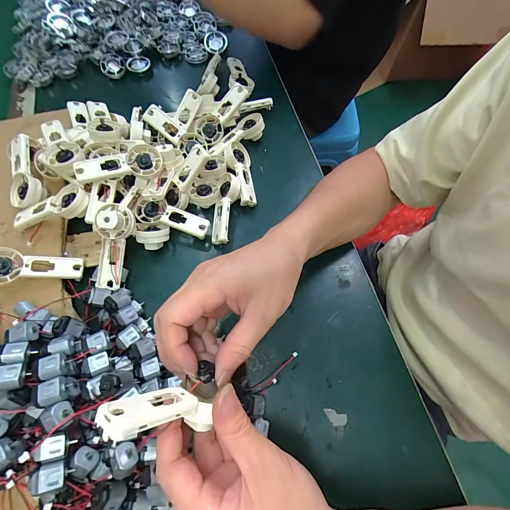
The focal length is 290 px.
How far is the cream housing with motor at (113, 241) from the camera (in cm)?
32.0
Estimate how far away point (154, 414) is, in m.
0.168
